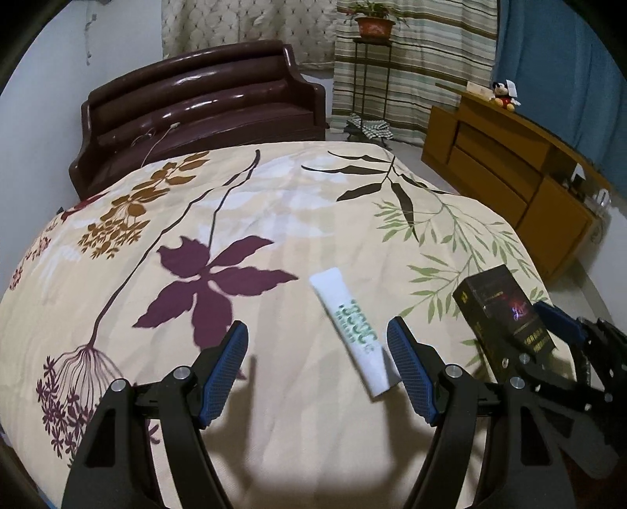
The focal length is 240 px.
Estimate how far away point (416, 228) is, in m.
0.216
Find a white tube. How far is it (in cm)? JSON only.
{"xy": [377, 370], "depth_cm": 12.0}
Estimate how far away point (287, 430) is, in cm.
10.6
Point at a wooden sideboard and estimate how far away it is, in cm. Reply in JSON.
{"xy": [493, 154], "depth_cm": 98.6}
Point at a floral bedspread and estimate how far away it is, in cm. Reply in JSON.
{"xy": [138, 278], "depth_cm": 16.9}
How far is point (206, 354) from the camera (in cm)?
8.5
